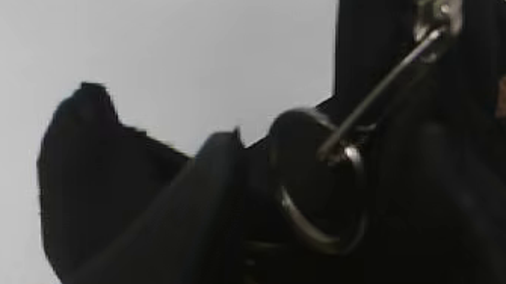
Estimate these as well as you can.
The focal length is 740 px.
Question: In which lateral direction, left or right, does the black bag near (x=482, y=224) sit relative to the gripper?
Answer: Going by the photo, right.

